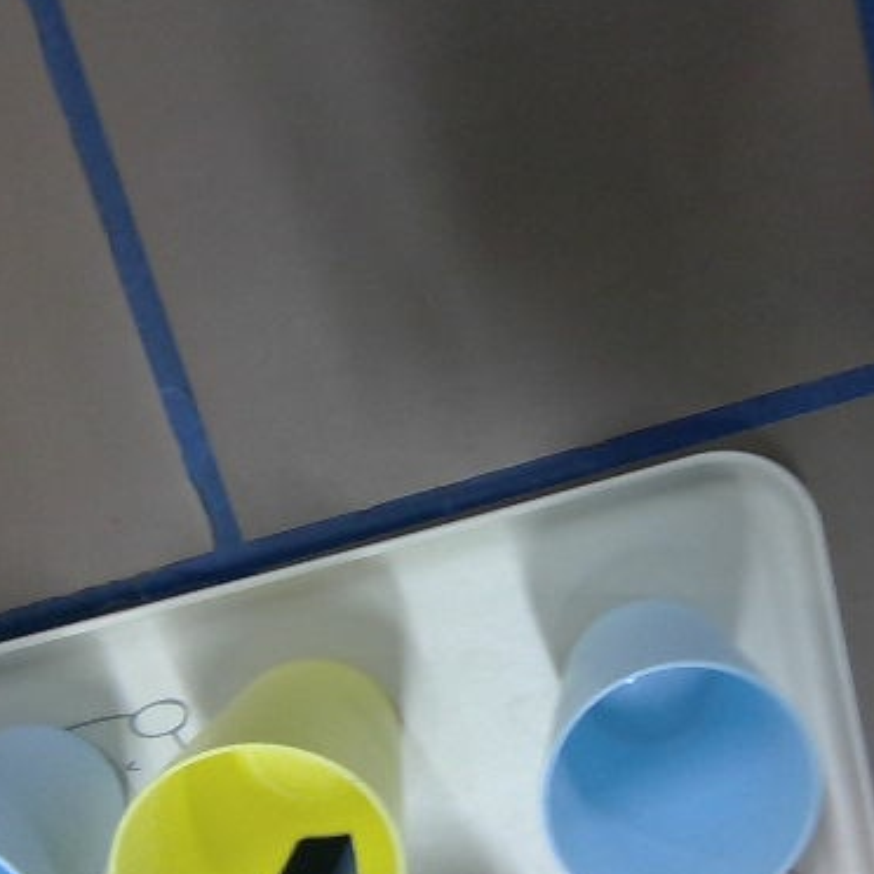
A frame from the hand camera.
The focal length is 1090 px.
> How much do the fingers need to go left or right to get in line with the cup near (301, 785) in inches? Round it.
left by 4 inches
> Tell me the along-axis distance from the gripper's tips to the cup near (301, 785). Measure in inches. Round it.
7 inches
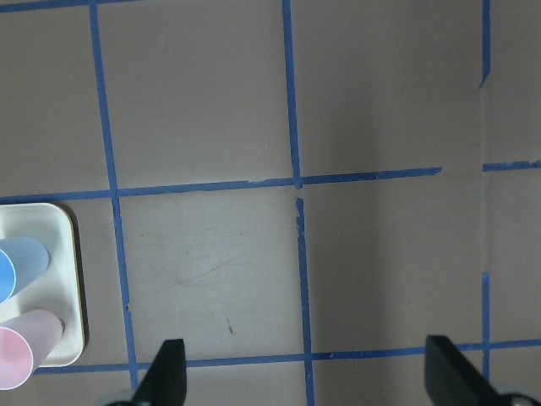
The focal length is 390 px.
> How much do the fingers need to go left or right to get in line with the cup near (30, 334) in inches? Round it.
left by 12 inches
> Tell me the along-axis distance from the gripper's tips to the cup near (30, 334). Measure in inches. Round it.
11 inches
